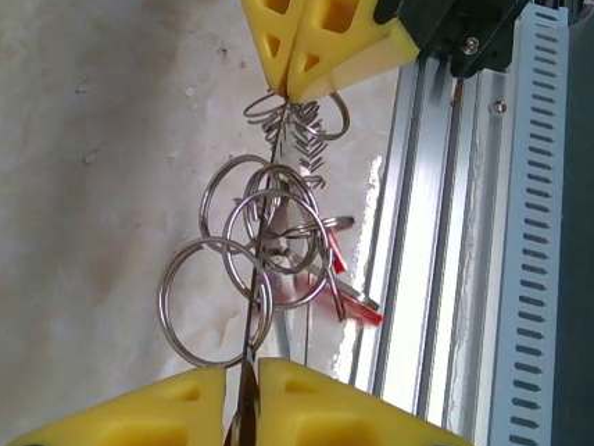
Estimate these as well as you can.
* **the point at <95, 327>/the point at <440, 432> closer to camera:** The point at <440, 432>.
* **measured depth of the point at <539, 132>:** 0.420 m.
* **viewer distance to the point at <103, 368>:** 0.319 m.
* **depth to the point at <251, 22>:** 0.153 m.
